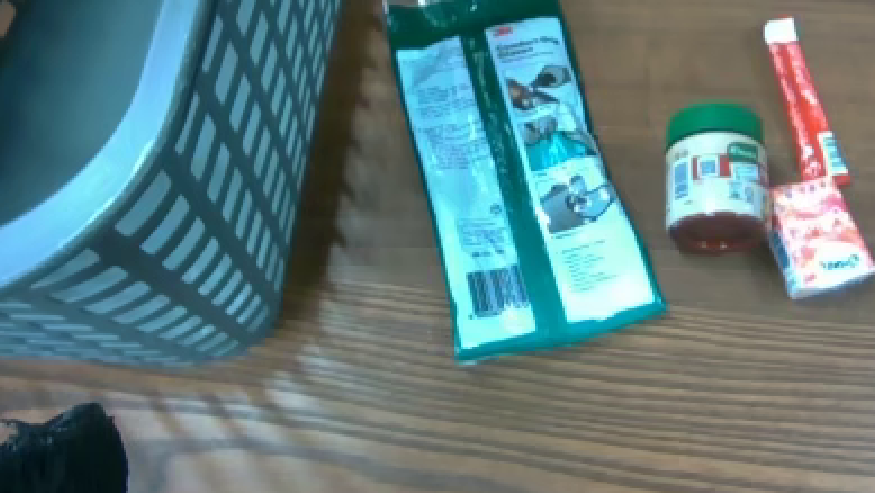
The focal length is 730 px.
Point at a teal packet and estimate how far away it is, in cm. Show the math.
Location: (543, 251)
Edges: (426, 183), (598, 146)
Apparent size = sqrt((598 - 426)^2 + (183 - 146)^2) = 176 px
Real size: about 12.3 cm
Depth = focal length * real size / apparent size = 730 * 12.3 / 176 = 51.0 cm
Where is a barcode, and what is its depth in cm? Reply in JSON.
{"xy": [498, 289], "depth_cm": 47.3}
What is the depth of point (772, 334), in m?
0.483
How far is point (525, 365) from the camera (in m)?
0.469
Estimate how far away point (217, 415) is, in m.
0.451
